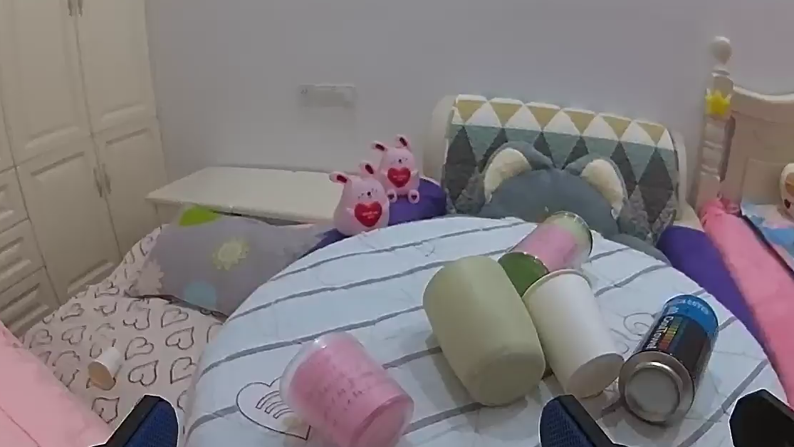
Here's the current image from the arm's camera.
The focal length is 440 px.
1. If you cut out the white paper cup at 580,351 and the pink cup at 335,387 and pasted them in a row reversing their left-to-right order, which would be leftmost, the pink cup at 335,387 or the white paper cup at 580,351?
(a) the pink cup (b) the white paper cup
b
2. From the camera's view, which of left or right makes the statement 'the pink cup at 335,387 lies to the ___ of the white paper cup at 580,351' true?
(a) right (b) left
b
